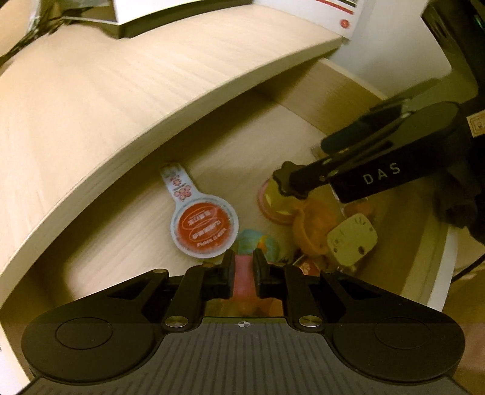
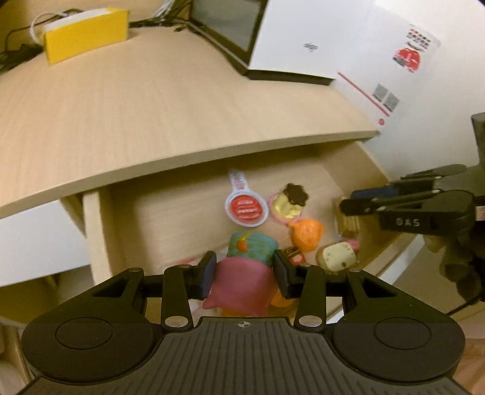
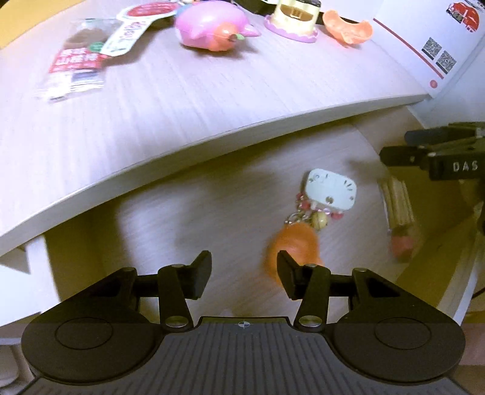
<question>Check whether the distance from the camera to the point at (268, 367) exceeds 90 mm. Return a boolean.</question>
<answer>False</answer>
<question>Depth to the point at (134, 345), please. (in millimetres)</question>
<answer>46 mm</answer>
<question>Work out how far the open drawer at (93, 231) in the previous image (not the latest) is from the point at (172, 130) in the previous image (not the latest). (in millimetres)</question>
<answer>122 mm</answer>
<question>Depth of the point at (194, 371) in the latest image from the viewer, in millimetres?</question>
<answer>42 mm</answer>
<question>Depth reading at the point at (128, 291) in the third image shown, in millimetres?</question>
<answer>72 mm</answer>
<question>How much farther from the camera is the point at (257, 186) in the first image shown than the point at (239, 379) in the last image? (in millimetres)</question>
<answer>191 mm</answer>
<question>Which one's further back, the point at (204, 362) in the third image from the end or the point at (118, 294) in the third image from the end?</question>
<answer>The point at (118, 294) in the third image from the end</answer>
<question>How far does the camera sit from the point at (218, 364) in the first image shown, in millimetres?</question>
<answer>45 mm</answer>
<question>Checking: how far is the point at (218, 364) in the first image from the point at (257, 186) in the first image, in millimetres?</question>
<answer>197 mm</answer>
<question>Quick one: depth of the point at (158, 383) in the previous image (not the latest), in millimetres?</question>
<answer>37 mm</answer>
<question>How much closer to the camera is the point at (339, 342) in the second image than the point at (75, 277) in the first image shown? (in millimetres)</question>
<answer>115 mm</answer>
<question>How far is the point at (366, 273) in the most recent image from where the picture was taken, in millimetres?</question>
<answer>85 mm</answer>
